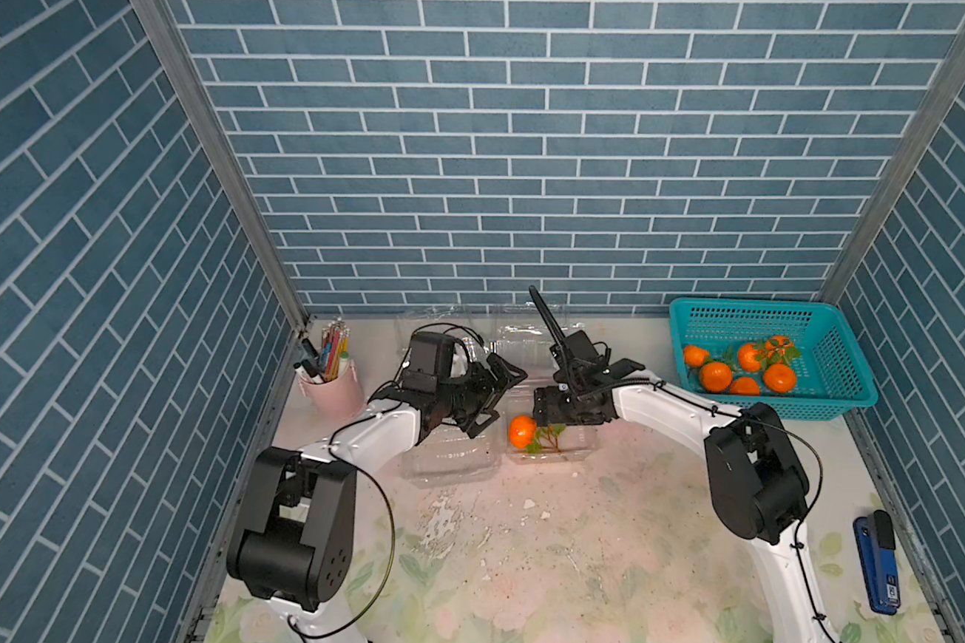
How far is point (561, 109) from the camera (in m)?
0.906
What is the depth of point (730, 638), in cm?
81.3
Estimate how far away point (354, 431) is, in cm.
58.8
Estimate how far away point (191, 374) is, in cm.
87.6
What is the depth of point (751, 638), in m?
0.816
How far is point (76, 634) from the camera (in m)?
0.660
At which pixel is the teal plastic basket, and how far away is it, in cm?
(832, 380), 108.4 cm
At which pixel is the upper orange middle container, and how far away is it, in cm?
(748, 353), 109.6 cm
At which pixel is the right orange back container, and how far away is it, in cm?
(779, 378), 107.9 cm
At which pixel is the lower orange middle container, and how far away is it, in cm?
(780, 343), 110.4 cm
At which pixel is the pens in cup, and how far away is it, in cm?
(321, 364), 100.5 cm
